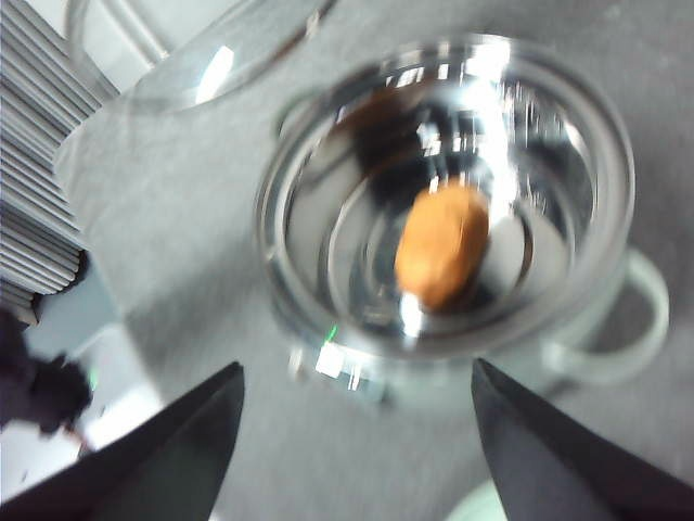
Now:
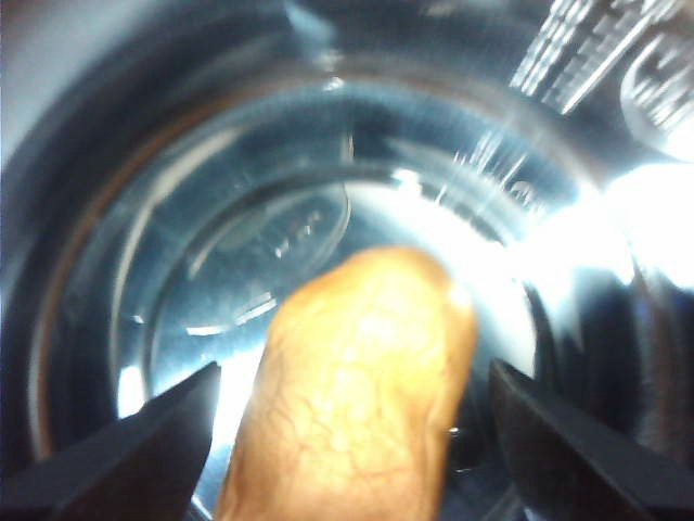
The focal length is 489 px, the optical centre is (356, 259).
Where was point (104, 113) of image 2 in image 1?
[363, 163]
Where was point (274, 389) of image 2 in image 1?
[418, 213]
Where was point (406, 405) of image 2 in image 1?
[455, 212]
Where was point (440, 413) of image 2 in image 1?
[466, 216]
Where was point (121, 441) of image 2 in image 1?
on the gripper
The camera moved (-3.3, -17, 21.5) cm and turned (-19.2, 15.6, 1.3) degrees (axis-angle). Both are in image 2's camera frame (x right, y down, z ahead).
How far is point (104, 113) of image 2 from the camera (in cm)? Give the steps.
Same point in image 1: (363, 163)
Lens distortion: small
Without the rotation = (363, 163) rotated by (19.2, -15.6, -1.3) degrees = (212, -34)
Disparity in y = -34 - 113 = -147 px
Pixels from centre = -34 - 259 = -293 px
Depth = (focal length * move down - pixels from centre * move ahead) / disparity = (489 * (-17) - (-293) * 21.5) / (-147) = (-8313 - (-6299.5)) / (-147) = -2013.5 / (-147) = 13.7 cm
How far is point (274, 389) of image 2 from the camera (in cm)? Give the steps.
Same point in image 1: (418, 213)
Lens distortion: small
Without the rotation = (418, 213) rotated by (19.2, -15.6, -1.3) degrees = (279, 34)
Disparity in y = 34 - 389 = -355 px
Pixels from centre = 34 - 259 = -225 px
Depth = (focal length * move down - pixels from centre * move ahead) / disparity = (489 * (-17) - (-225) * 21.5) / (-355) = (-8313 - (-4837.5)) / (-355) = -3475.5 / (-355) = 9.8 cm
